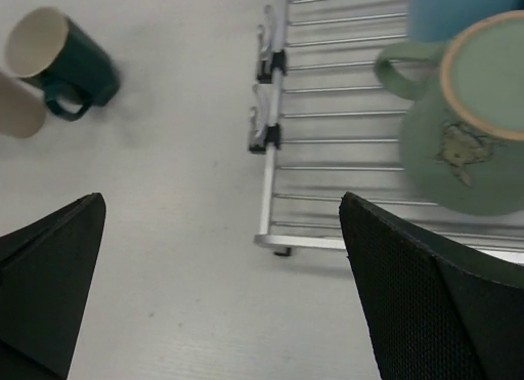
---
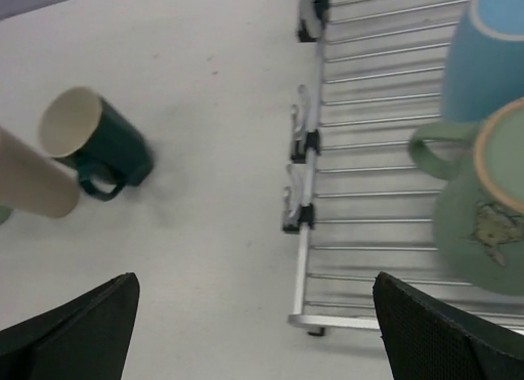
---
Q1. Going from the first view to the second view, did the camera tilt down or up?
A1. Up.

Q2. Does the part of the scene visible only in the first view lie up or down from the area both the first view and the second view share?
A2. Down.

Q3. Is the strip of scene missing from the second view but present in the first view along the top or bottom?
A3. Bottom.

